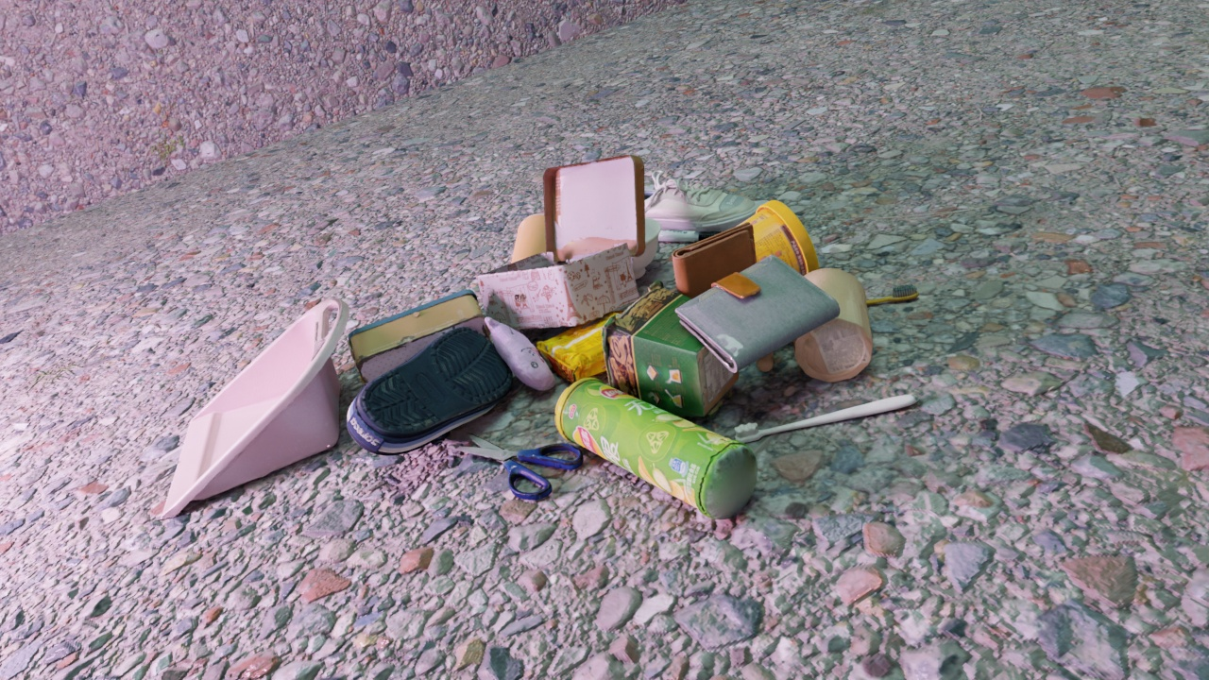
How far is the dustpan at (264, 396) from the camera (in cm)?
104.6
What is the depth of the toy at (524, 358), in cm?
102.7
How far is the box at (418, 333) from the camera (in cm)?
109.1
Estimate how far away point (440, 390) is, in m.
0.93
